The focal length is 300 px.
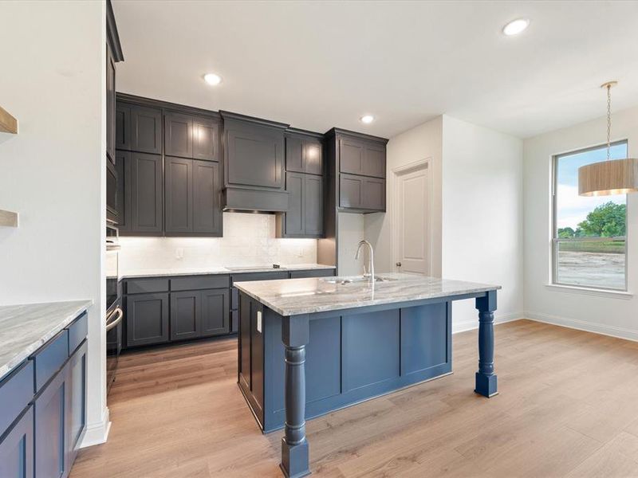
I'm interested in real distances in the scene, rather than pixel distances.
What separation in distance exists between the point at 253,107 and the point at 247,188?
1.03m

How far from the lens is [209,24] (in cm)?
231

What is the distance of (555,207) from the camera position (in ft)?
15.1

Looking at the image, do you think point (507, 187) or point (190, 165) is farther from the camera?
point (507, 187)

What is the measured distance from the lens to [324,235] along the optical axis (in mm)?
4789

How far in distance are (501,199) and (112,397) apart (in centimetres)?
533

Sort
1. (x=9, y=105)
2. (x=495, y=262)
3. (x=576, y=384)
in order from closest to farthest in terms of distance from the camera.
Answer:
1. (x=9, y=105)
2. (x=576, y=384)
3. (x=495, y=262)

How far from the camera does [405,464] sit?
1.70 meters

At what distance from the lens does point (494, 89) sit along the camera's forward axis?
3329 mm

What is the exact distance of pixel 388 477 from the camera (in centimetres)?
160

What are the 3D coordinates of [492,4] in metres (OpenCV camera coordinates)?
(1.23, -1.67, 2.12)

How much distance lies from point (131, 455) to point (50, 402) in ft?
2.48

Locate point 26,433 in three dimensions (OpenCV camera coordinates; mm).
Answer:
(-1027, 685, 1056)

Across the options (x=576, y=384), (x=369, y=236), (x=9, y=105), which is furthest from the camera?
(x=369, y=236)

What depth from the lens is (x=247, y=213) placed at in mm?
4517

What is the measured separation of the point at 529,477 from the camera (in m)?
1.59

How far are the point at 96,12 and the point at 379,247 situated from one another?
436cm

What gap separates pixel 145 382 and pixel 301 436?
178 cm

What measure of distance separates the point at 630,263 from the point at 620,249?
227 mm

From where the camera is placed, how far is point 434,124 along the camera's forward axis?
4132 mm

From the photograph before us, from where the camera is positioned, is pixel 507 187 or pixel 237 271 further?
pixel 507 187

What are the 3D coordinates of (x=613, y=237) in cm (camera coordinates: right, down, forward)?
(394, -3, 398)
